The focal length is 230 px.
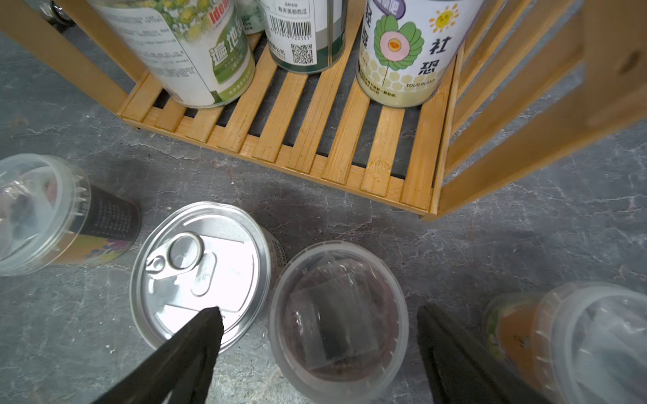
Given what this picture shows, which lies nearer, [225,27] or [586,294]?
[586,294]

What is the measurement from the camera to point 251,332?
6.59 inches

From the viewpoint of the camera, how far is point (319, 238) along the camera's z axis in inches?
7.35

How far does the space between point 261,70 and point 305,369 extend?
22.2cm

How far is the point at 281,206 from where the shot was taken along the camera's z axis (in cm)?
19.6

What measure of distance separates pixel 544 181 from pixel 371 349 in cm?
20.4

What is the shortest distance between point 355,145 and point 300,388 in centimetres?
15.2

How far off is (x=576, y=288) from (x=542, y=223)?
89 millimetres

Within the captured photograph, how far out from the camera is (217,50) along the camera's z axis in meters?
0.164

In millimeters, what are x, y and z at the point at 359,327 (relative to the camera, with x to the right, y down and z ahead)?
(21, 62, 114)

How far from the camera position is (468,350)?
6.8 cm

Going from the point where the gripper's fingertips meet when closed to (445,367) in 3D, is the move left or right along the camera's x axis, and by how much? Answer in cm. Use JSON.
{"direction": "right", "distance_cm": 4.5}

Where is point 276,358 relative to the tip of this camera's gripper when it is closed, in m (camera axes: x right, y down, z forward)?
(-0.021, 0.022, 0.014)

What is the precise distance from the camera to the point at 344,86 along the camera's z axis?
8.60 inches

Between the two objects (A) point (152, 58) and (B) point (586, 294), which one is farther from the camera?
(A) point (152, 58)

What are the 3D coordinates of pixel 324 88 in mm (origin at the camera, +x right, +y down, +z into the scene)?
(5, -91, 207)

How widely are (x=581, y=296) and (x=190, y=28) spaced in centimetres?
25.6

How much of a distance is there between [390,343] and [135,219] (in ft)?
0.697

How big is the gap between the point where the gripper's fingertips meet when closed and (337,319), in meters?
0.023

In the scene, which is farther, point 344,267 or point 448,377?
point 344,267

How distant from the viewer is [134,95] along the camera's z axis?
20.9cm

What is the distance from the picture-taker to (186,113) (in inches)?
8.28

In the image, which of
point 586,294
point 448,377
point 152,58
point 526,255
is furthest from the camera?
point 526,255

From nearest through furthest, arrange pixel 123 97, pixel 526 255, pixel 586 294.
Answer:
pixel 586 294, pixel 526 255, pixel 123 97

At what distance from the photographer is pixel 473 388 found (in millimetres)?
64

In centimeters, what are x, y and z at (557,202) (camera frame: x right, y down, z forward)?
(19.8, 0.6, 18.7)

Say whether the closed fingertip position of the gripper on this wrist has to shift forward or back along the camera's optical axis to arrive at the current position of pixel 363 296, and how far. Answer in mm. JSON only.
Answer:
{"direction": "forward", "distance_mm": 23}
